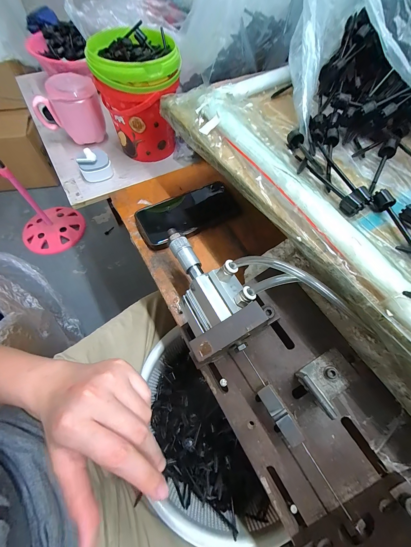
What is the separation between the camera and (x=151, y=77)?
327 mm

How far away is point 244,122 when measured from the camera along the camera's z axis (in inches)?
10.36

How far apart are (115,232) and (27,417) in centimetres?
103.7

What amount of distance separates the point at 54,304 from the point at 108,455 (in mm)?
796

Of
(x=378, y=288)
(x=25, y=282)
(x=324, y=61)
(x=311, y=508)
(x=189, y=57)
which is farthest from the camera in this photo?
(x=25, y=282)

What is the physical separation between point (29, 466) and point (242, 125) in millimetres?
454

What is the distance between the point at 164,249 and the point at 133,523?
0.386 m

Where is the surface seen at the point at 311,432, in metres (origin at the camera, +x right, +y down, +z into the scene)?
(0.100, 0.151, 0.219)

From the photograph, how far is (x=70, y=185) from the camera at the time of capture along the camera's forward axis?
409 mm

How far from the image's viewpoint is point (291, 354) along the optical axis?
0.244 metres

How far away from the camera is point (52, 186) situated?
1393 millimetres

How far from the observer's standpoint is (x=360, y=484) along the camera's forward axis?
20.0 cm

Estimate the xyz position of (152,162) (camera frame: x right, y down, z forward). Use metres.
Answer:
(-0.103, -0.219, 0.452)

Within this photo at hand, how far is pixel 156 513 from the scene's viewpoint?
34.0 centimetres

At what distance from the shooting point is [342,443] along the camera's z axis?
211mm

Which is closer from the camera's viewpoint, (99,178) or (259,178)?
(259,178)

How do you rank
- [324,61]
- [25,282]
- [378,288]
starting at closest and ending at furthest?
[378,288], [324,61], [25,282]

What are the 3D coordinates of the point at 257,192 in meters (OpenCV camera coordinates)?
(0.051, -0.079, 0.226)

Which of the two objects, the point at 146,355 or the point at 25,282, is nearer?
the point at 146,355

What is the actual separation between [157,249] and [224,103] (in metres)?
0.207

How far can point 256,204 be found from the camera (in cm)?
23.1

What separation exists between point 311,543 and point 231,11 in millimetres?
688
